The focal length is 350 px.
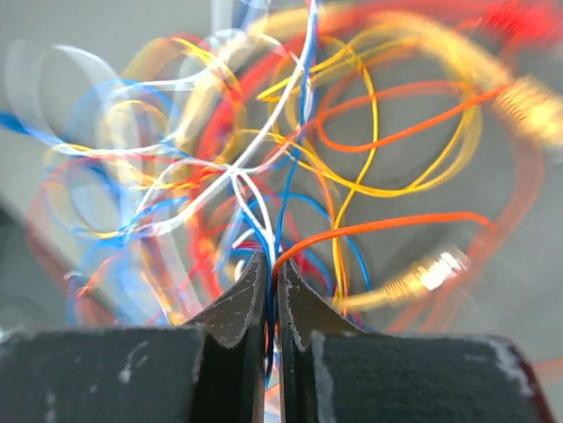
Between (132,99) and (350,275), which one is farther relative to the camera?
(132,99)

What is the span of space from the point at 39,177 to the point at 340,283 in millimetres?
256

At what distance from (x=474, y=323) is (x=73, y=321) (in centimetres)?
30.4

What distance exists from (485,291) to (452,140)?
0.083m

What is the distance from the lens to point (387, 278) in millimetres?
203

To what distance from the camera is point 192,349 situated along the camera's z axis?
3.3 centimetres

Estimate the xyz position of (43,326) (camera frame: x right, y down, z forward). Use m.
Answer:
(-0.210, 0.101, 0.308)

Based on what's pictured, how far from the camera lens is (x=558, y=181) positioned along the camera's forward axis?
0.555 feet

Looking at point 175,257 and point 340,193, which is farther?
point 175,257

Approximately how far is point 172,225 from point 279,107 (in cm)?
11.0

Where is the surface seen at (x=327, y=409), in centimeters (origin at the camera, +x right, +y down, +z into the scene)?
(0.4, 1.7, 3.0)

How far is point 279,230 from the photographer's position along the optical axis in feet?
0.703

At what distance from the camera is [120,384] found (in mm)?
31

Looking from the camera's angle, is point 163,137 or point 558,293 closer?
point 558,293

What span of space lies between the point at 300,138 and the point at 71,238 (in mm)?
209

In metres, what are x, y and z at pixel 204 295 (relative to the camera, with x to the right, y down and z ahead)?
(-0.054, 0.059, 0.247)

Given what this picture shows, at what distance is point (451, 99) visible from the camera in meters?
0.177

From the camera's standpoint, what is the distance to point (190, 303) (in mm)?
253

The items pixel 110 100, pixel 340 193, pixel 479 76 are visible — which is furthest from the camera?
pixel 110 100

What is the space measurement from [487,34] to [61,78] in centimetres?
27.9

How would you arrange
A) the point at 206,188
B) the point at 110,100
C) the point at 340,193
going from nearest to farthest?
the point at 340,193 < the point at 206,188 < the point at 110,100

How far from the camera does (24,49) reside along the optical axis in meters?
0.268

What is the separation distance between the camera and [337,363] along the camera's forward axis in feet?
0.105
